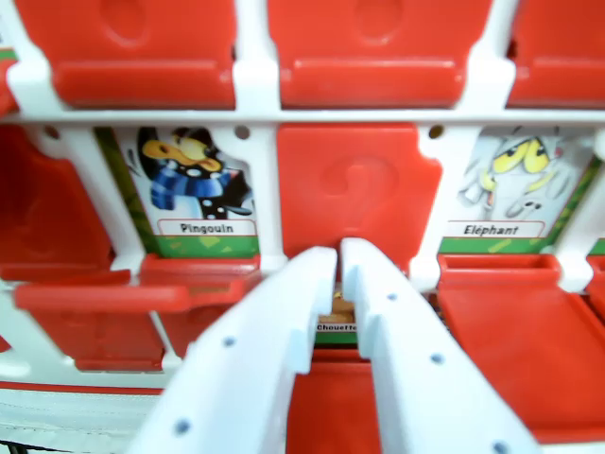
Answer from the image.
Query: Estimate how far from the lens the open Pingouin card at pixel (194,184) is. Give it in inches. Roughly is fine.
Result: 3
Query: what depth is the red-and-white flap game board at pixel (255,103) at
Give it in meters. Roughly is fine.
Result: 0.05
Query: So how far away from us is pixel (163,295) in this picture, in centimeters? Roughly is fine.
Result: 7
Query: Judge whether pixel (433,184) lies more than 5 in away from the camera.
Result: No.
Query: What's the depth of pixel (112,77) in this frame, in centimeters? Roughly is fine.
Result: 5
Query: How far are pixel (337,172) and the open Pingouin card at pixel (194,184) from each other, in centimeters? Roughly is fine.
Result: 3
